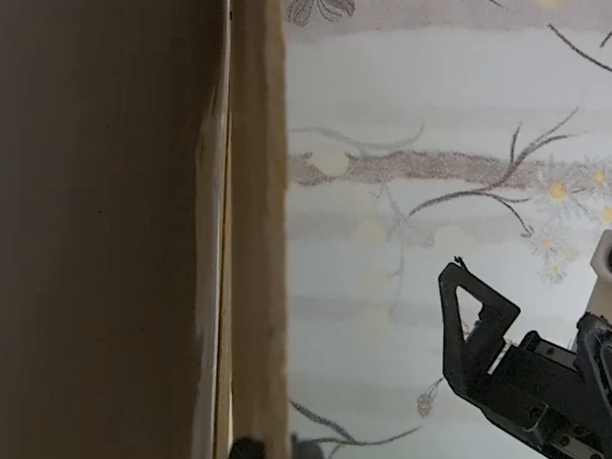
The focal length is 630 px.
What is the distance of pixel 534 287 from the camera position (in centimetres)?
77.8

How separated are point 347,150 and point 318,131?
0.041 meters

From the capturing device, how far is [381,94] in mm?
751

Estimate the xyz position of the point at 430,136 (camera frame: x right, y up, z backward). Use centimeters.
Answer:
(14.8, 10.8, -75.5)

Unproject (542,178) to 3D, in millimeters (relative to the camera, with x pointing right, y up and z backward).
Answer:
(275, 61, -752)

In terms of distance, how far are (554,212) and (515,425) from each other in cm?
40.9

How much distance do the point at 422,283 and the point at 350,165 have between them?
0.514ft

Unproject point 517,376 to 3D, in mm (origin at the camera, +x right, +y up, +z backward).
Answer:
(133, -82, -432)

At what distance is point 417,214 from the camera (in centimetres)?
77.4

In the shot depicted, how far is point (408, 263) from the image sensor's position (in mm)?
787

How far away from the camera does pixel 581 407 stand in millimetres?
397

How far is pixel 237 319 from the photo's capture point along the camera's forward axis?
8.5 centimetres

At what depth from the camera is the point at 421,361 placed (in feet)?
2.650

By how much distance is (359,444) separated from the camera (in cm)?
83.4

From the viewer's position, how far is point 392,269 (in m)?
0.790
